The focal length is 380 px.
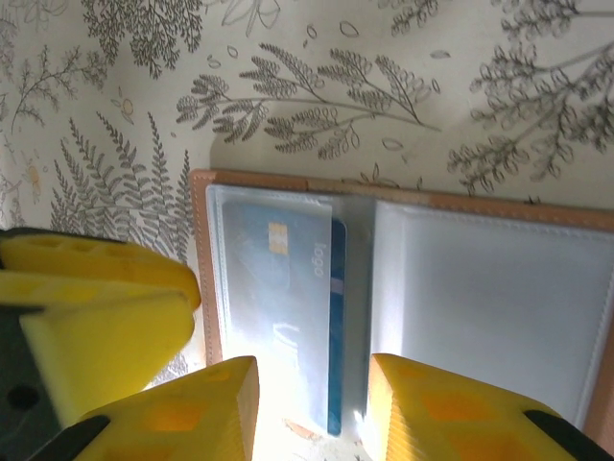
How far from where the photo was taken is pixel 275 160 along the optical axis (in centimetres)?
14.0

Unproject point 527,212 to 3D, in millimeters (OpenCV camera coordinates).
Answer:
(58, -5, 99)

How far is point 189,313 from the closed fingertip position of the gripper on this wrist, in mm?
40

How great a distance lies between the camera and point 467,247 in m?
0.103

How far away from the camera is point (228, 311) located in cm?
16.1

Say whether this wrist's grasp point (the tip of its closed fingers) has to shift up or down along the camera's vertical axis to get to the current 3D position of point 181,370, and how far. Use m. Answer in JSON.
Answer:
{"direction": "down", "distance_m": 0.045}

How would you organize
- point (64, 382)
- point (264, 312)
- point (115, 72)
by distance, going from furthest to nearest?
point (115, 72), point (264, 312), point (64, 382)

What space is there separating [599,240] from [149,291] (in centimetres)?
11.7

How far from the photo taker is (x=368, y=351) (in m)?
0.127

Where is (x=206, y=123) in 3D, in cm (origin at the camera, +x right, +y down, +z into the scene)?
(-4.2, -4.4, 15.4)

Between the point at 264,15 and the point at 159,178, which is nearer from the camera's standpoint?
the point at 264,15

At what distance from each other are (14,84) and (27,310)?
0.226 metres

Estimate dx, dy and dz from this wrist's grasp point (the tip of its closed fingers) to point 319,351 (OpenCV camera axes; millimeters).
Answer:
(3, 9, 44)

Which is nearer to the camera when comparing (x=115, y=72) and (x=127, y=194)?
(x=115, y=72)

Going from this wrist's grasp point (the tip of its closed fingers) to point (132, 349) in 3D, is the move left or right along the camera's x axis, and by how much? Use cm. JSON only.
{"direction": "left", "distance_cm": 4.6}

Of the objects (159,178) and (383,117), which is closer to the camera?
(383,117)

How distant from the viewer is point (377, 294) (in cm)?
11.9

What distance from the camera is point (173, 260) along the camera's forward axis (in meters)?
0.134

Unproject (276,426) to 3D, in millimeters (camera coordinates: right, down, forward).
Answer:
(-16, 95, 180)

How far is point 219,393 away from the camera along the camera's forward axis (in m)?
0.071

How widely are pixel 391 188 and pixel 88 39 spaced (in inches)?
6.69

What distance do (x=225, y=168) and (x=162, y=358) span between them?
81mm

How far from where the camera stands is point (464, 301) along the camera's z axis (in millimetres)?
105

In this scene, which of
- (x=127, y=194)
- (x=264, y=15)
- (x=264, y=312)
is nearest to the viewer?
(x=264, y=15)

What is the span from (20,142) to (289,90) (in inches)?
8.83

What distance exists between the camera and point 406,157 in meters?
0.113

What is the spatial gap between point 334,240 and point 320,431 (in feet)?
0.265
